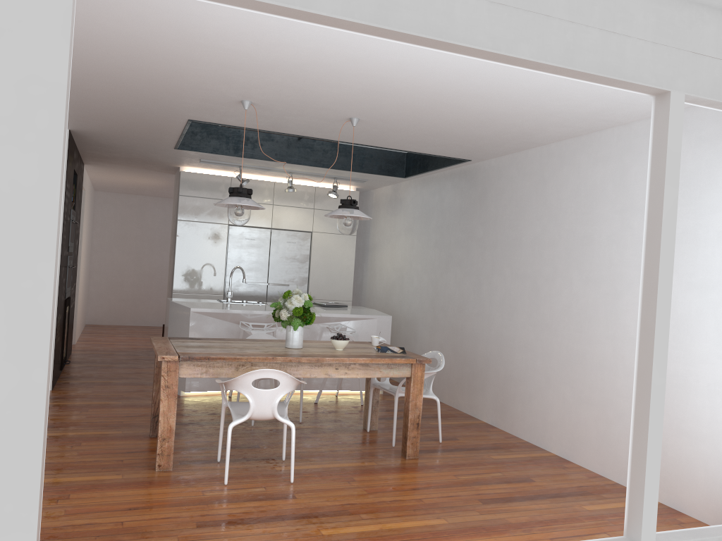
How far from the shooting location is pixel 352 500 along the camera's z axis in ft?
12.0

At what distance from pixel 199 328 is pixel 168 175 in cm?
349

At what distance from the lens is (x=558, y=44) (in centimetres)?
275

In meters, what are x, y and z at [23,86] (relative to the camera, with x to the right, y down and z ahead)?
(-1.04, -0.57, 1.93)

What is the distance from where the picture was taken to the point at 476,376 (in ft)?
19.9

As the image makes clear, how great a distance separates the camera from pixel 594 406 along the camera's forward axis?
4.55m

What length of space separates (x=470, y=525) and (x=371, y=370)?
1.35m

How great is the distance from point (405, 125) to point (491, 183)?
4.75 feet

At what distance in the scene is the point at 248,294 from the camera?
26.8ft

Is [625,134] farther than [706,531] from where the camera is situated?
Yes

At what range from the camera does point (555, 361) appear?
4979 millimetres

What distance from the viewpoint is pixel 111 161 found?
788 cm

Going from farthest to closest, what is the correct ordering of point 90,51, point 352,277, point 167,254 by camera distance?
point 167,254 → point 352,277 → point 90,51

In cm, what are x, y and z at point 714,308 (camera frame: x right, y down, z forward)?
(208, 22, 368)

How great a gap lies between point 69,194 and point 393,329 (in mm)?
4031

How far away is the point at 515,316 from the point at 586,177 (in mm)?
1391

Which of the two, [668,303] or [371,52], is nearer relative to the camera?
[668,303]

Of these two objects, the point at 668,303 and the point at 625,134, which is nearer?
the point at 668,303

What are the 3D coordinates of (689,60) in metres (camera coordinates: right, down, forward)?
(1.59, -1.02, 3.03)

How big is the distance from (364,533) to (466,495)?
913 mm

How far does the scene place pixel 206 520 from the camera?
323 centimetres

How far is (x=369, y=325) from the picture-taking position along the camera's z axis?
672 centimetres

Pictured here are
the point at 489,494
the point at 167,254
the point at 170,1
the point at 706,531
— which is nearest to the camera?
the point at 170,1
